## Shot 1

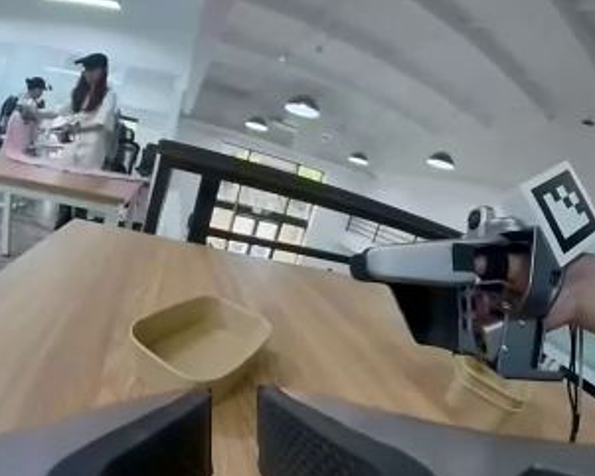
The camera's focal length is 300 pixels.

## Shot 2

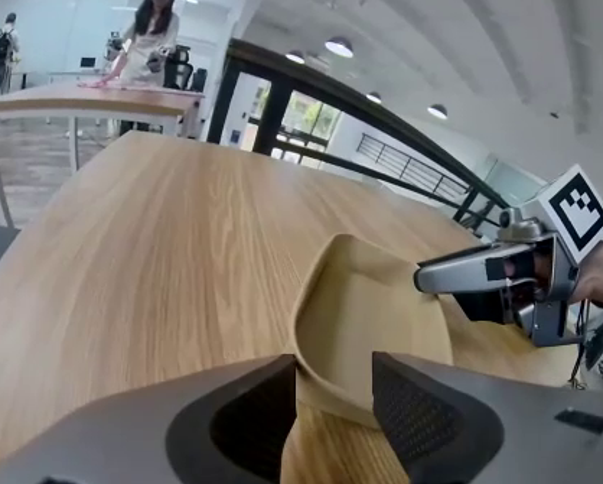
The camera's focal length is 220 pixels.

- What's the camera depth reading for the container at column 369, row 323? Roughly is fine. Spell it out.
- Sixteen centimetres
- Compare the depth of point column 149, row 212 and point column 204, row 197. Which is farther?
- Point column 204, row 197
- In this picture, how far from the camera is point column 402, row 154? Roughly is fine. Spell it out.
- Six hundred five centimetres
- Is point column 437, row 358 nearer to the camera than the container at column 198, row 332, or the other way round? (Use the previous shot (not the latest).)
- The container at column 198, row 332
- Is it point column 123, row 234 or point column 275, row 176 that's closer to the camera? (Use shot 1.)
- Point column 123, row 234
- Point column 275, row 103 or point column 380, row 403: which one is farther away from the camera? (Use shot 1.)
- Point column 275, row 103
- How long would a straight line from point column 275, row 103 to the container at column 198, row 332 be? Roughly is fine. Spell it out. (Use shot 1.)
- Six hundred sixty-seven centimetres
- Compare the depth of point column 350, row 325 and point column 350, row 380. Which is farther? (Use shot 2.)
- Point column 350, row 325
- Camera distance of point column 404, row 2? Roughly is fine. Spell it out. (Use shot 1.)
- Three hundred thirty-six centimetres
